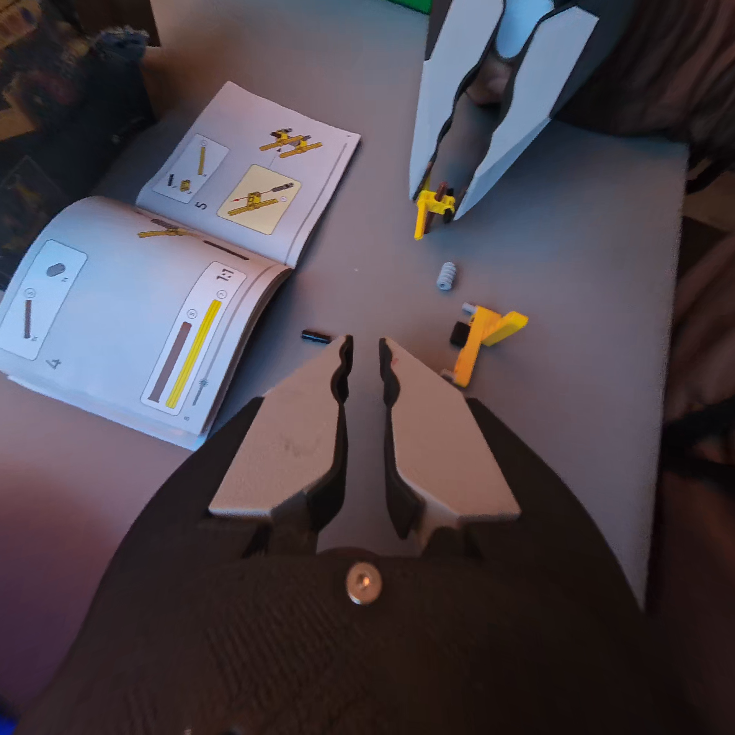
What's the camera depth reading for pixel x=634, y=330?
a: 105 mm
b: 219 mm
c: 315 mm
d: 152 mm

b

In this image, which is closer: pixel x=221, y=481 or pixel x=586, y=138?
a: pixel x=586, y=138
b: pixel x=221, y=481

b

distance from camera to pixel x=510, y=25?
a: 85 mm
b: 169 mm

b

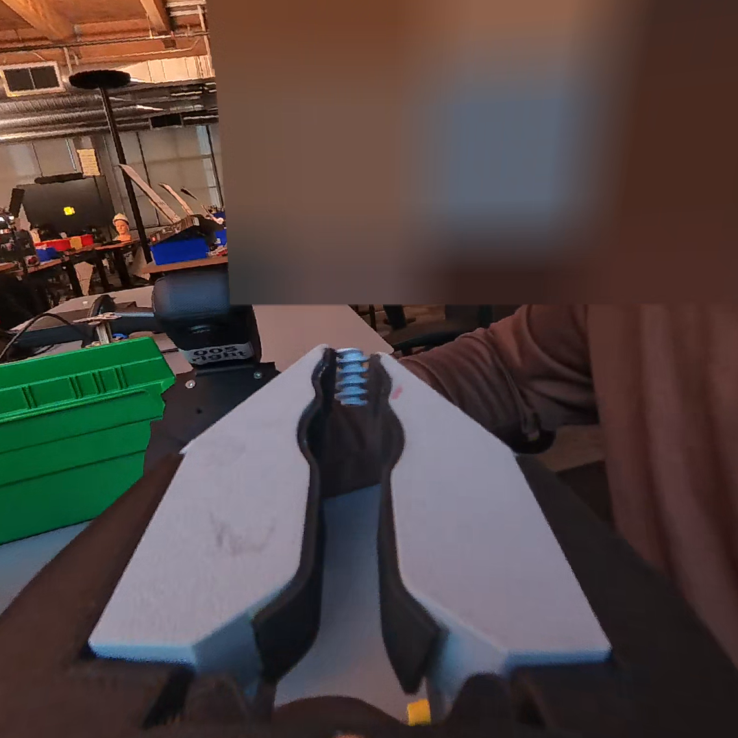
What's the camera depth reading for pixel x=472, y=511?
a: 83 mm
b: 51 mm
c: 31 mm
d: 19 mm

a

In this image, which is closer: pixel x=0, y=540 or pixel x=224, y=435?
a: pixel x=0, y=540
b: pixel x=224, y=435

b

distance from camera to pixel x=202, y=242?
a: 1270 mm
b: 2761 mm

b

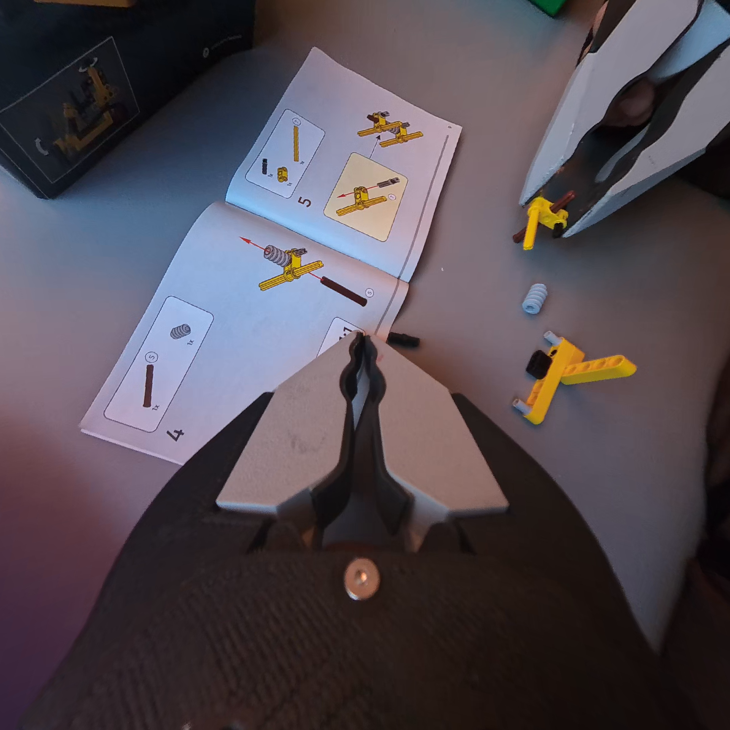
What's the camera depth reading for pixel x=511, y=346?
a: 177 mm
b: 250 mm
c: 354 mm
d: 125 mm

a

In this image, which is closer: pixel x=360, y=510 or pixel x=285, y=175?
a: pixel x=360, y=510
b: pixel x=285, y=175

a

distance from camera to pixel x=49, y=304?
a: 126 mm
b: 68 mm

a

